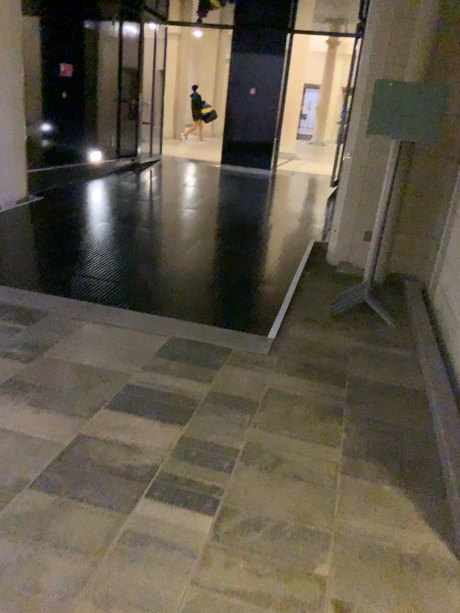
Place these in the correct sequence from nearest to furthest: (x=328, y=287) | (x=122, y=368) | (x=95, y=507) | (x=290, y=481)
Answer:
1. (x=95, y=507)
2. (x=290, y=481)
3. (x=122, y=368)
4. (x=328, y=287)

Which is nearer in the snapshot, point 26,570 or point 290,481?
point 26,570

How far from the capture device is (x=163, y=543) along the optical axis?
1833mm

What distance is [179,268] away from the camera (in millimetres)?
4672

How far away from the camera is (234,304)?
4141 millimetres

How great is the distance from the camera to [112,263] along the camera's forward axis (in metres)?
4.59

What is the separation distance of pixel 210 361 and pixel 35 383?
103 centimetres

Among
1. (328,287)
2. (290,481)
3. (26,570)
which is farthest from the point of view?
(328,287)

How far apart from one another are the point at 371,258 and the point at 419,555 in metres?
2.73

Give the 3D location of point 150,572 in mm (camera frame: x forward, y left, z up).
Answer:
(1714, 263, -917)

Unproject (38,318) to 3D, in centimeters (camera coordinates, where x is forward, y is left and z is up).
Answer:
(353, 132, -13)

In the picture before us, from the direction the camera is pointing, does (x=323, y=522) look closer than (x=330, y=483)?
Yes

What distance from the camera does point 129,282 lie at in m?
4.30

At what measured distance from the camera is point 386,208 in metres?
4.65

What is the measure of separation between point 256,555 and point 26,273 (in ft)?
10.7

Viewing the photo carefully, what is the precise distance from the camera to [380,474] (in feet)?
7.62

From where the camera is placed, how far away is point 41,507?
1932mm

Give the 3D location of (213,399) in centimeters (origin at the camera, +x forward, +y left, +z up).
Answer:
(279, 9, -55)

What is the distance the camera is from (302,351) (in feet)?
11.4

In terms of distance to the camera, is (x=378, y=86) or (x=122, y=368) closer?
(x=122, y=368)

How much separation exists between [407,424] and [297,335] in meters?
1.14

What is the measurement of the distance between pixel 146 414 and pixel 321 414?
934 mm

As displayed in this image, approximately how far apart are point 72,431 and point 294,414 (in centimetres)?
114
